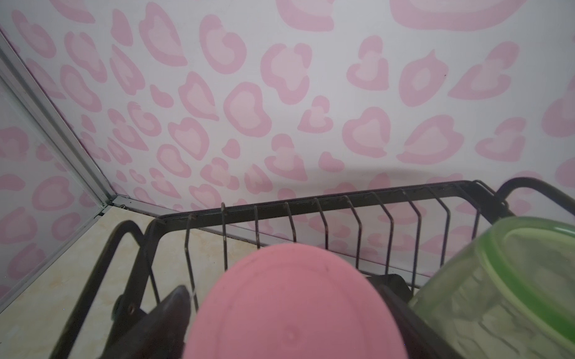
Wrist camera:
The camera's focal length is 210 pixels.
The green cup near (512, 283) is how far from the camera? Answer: The camera is 3.3 in from the green cup near (512, 283).
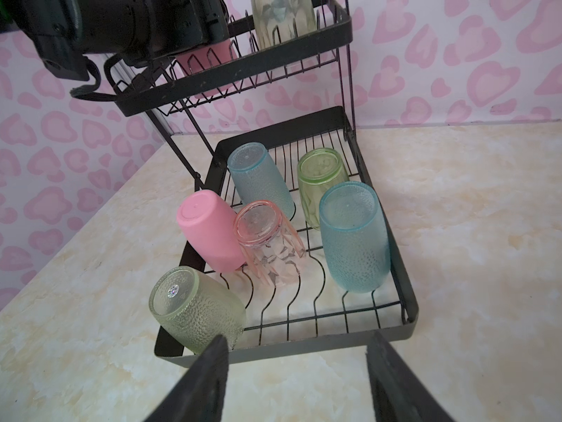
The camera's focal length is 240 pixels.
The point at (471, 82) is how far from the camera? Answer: The camera is 16.3 in from the point at (471, 82).
